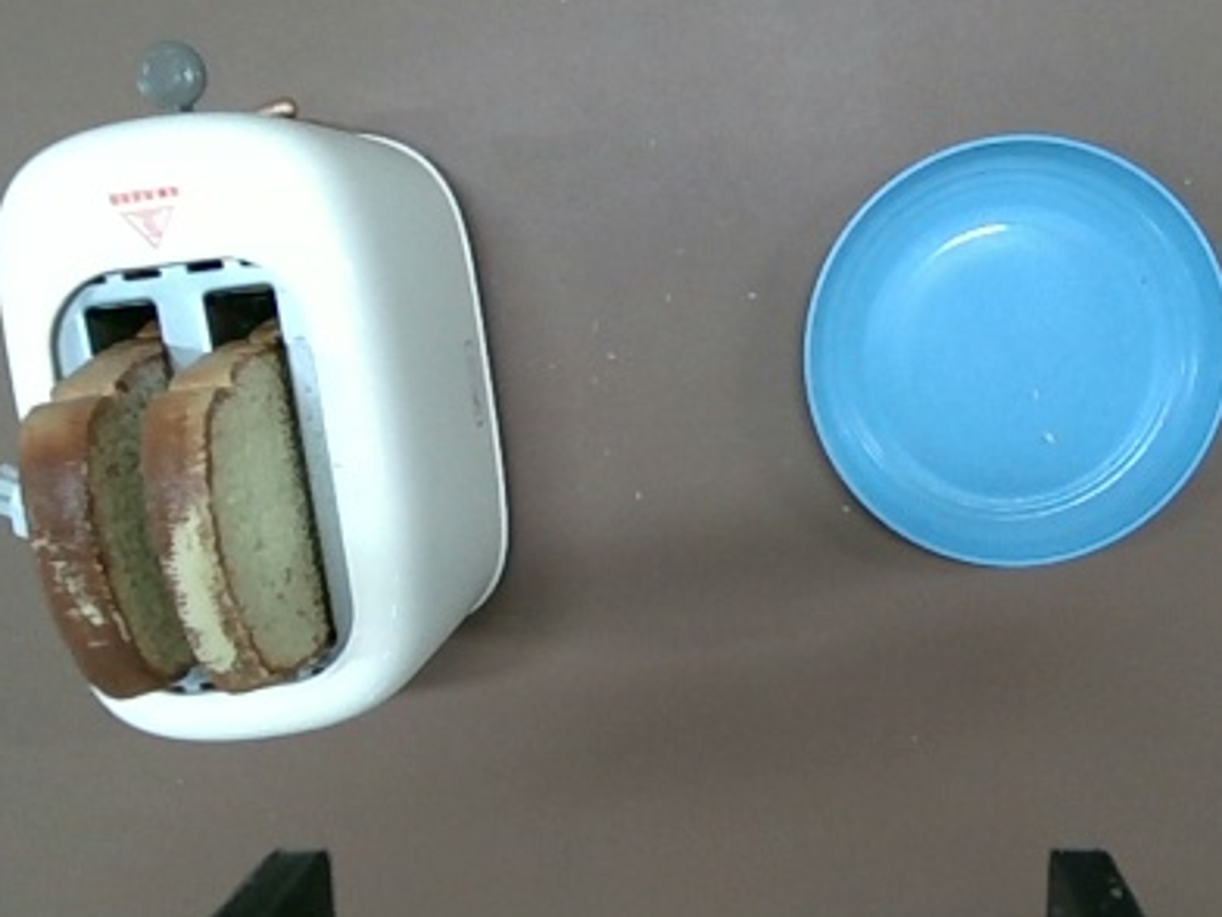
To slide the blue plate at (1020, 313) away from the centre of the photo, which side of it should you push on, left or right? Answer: left
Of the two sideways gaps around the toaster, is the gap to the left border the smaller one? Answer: yes
